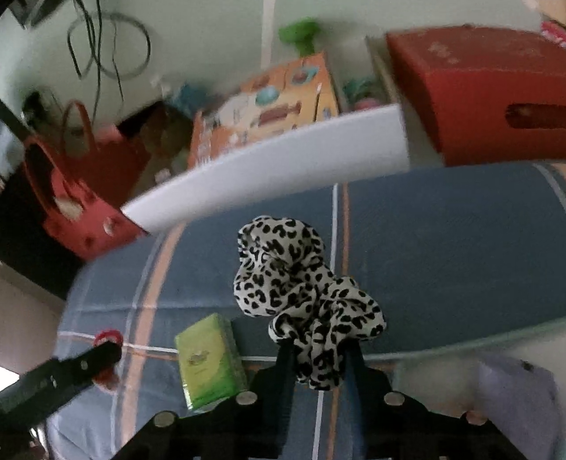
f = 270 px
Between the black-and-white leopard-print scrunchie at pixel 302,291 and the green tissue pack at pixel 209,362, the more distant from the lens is the green tissue pack.
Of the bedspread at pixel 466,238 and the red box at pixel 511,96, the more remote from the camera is the red box.
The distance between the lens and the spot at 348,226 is 21cm.
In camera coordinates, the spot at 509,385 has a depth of 7cm.
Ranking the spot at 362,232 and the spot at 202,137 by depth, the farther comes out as the spot at 202,137.
